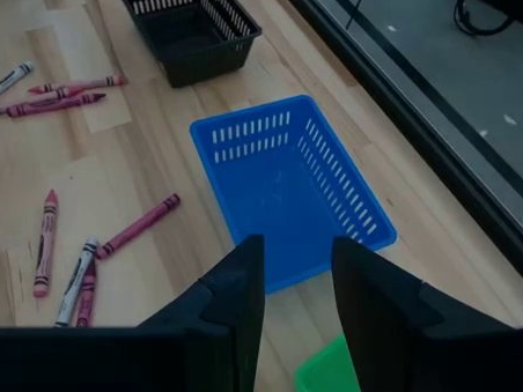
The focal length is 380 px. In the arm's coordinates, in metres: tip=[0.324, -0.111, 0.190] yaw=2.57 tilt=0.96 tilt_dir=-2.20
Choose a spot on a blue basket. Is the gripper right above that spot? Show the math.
Blue basket: at (291, 191)
Spot straight below the gripper: (256, 365)
Gap right in the image ≈ 0.029 m
Gap up in the image ≈ 0.148 m
Image right, in the arm's axes = (cos(yaw), sin(yaw)) = (cos(2.57), sin(2.57)) = (-0.841, 0.541)
Image up, in the arm's axes = (-sin(yaw), cos(yaw)) = (-0.541, -0.841)
Move = gap right × image right + gap up × image up = 0.029 × (-0.841, 0.541) + 0.148 × (-0.541, -0.841) = (-0.104, -0.109) m
Target = tip + move = (0.324, -0.111) + (-0.104, -0.109) = (0.220, -0.220) m
Distance to move = √((-0.104)² + (-0.109)²) = 0.151 m
Lined up (within 0.02 m)? 0.151 ≥ 0.02, so no
